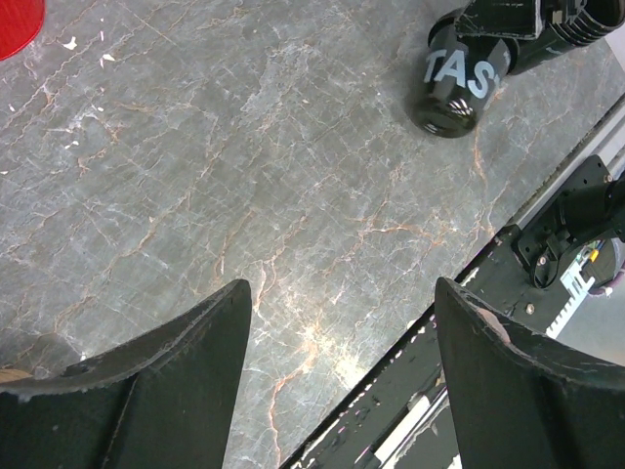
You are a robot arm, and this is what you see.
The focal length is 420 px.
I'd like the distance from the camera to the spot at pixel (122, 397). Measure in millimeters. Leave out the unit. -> 66
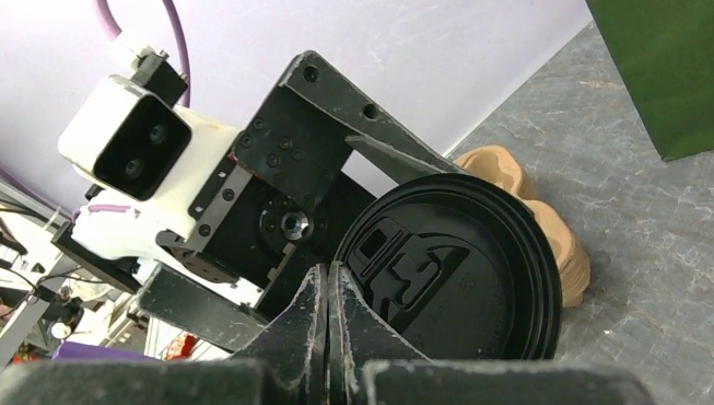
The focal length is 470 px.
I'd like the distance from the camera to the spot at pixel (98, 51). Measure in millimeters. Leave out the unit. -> 606
